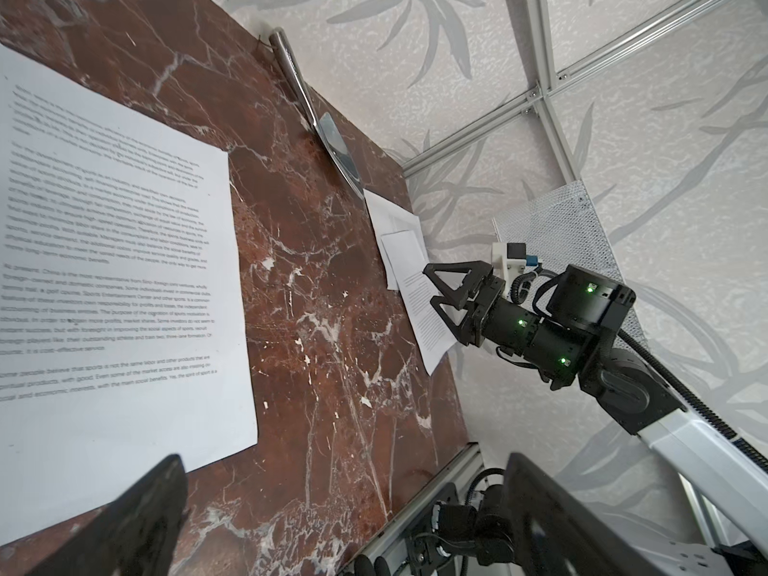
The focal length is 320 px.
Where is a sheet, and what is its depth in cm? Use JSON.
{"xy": [392, 219], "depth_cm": 76.4}
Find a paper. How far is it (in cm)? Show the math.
Pixel: (434, 334)
Edge pixels: (399, 232), (441, 356)
Span in the image = sqrt((441 - 399)^2 + (356 - 232)^2) = 131 px
Real span ≈ 29.6 cm
Depth = focal length * real span / span in the image = 320 * 29.6 / 131 = 72.3 cm
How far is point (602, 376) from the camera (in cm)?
35.3
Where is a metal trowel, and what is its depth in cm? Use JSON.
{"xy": [328, 133], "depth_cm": 59.2}
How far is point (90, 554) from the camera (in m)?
0.061
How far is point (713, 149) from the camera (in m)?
0.615
